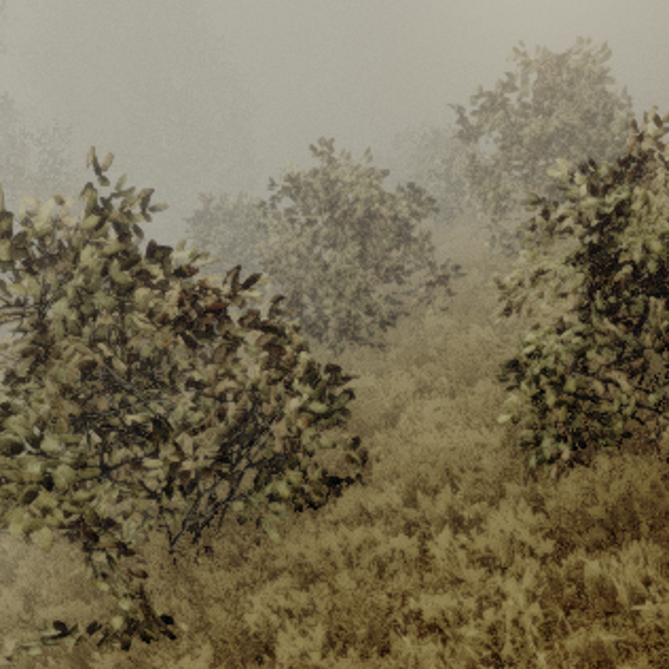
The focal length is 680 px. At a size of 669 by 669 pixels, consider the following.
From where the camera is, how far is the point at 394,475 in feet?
20.7

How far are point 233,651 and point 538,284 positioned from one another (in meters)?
3.67

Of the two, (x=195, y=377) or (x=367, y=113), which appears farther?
(x=367, y=113)

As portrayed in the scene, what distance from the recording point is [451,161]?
886 inches

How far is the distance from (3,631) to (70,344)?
3727 mm

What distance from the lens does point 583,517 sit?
4787 millimetres

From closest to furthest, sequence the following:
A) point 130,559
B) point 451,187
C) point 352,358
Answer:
point 130,559
point 352,358
point 451,187

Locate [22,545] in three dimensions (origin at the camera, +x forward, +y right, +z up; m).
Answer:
(8.75, -4.08, -2.79)

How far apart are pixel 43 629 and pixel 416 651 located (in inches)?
148

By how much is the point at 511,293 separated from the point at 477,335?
2.83 meters

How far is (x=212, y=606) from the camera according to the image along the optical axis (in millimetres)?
5095

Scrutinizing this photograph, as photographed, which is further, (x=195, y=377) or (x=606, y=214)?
(x=195, y=377)

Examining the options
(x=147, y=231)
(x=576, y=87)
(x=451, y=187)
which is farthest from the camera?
(x=147, y=231)

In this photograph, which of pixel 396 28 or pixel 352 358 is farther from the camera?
pixel 396 28

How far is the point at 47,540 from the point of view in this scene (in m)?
4.31

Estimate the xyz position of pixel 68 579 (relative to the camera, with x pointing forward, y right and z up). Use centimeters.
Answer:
(699, -281, -261)

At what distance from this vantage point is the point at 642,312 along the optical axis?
500 cm
